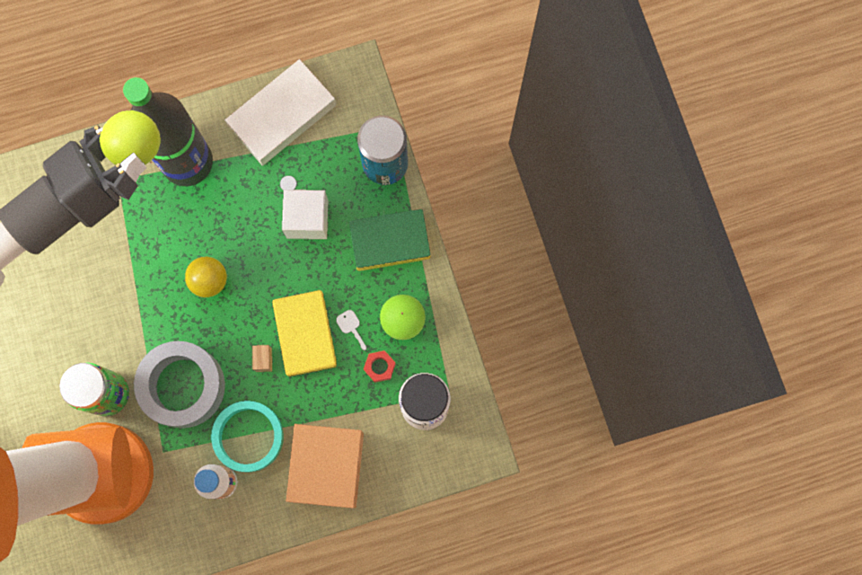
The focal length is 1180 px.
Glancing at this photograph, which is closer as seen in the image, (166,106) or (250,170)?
(166,106)

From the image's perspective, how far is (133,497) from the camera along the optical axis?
1586 millimetres

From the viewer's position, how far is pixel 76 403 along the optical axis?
152.0cm

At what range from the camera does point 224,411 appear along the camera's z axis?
1.617 m

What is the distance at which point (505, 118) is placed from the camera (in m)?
2.569

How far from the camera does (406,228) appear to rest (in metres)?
1.662

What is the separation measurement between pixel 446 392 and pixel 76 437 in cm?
46.6

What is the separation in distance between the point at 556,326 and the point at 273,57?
2.792 feet

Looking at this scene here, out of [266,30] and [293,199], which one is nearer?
[293,199]

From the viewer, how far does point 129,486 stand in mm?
1533

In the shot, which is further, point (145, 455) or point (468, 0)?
point (468, 0)

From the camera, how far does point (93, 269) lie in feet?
5.503

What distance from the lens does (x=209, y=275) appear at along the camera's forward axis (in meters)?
1.620

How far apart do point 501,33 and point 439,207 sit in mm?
416

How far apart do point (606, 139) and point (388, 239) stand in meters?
0.344

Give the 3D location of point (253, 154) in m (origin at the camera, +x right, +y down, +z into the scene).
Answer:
(-0.253, -0.190, 1.687)

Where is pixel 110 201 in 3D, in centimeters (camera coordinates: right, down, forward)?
(-36.1, -9.7, 133.2)
